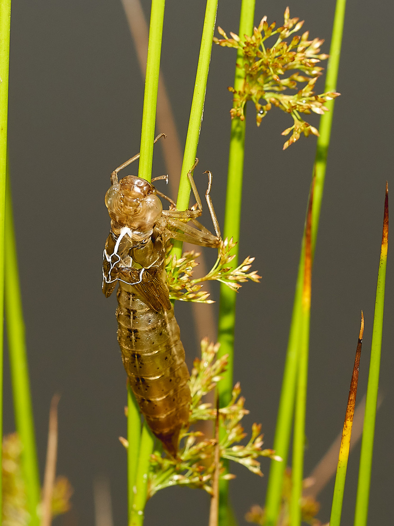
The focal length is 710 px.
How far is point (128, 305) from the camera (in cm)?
10.8
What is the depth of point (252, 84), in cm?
10.1
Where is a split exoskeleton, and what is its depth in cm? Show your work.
Pixel: (152, 296)
Edges: (155, 140), (170, 454)
Span in pixels = sqrt((170 - 155)^2 + (454 - 140)^2) = 314 px
True span ≈ 4.7 cm
Depth = focal length * true span / span in pixels = 710 * 4.7 / 314 = 10.6 cm
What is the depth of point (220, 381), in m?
0.109
